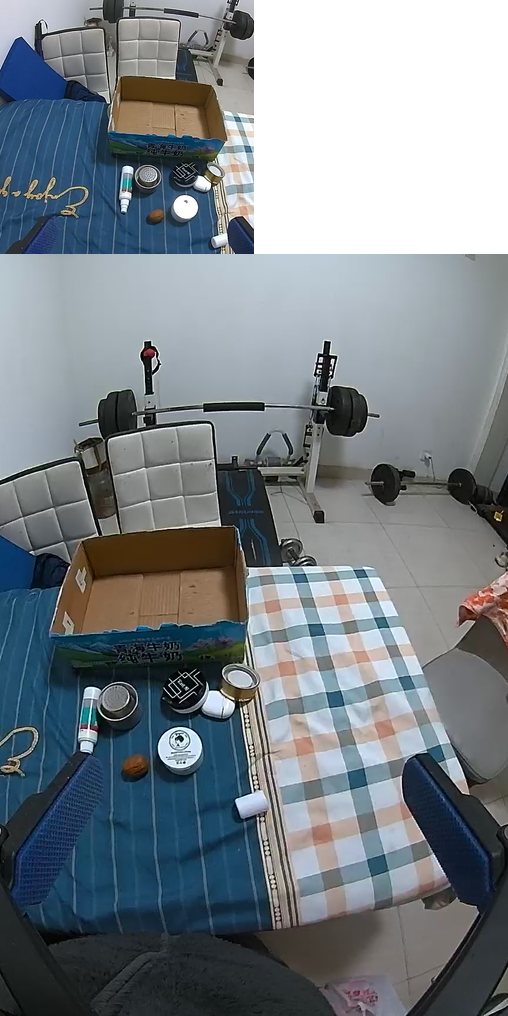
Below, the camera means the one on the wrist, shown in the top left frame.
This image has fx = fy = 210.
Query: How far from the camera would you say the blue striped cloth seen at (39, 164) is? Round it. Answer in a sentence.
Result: The z-distance from the camera to the blue striped cloth seen at (39, 164) is 58 centimeters.
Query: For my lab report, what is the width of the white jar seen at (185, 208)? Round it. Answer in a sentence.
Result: The white jar seen at (185, 208) has a width of 8 centimeters.
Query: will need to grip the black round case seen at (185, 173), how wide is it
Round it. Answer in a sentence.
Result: The real width of the black round case seen at (185, 173) is roughly 7 centimeters.
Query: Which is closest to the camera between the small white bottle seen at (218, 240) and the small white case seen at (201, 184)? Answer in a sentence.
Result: Looking at the small white bottle seen at (218, 240) and the small white case seen at (201, 184), what sits nearer the lens is the small white bottle.
